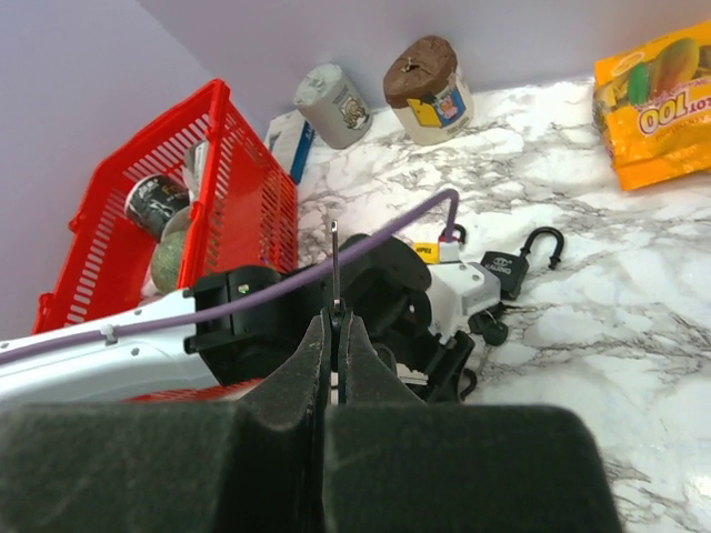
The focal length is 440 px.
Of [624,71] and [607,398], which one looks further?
[624,71]

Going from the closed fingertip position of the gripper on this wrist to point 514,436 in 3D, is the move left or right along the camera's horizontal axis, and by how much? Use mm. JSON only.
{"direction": "right", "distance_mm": 18}

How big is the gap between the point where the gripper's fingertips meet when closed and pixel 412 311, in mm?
186

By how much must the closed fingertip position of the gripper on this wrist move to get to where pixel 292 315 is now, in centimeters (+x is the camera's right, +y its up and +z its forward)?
(-4.2, -1.5, 17.3)

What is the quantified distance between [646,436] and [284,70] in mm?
816

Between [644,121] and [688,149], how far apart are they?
53 mm

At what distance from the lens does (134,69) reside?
818mm

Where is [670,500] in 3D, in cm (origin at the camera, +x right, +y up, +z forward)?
(25.7, -19.1, 35.5)

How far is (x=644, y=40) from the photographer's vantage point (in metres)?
0.543

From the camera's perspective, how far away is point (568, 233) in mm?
513

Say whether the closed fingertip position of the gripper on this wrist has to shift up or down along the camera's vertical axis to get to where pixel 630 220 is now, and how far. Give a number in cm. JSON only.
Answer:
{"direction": "up", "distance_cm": 7.4}

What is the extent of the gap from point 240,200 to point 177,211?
0.167m

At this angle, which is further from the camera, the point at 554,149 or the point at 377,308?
the point at 554,149

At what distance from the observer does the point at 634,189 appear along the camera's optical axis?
0.477 meters

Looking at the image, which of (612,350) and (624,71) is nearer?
(612,350)

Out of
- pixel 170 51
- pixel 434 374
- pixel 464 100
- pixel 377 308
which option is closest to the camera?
pixel 377 308

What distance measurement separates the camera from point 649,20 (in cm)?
52.0

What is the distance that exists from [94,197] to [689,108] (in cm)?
85.3

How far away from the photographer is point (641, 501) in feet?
1.194

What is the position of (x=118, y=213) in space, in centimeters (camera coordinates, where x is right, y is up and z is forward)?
(-43.4, 10.0, 78.3)

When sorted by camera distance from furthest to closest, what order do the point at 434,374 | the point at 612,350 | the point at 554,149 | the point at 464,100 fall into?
the point at 464,100, the point at 554,149, the point at 612,350, the point at 434,374

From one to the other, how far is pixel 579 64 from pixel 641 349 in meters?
0.410

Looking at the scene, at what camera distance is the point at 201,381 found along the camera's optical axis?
0.310 meters

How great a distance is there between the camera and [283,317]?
0.314 m

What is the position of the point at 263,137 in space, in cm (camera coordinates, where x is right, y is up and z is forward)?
(-21.1, 29.4, 97.1)

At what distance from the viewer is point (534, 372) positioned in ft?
1.505

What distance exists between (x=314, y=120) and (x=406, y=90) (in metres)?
0.213
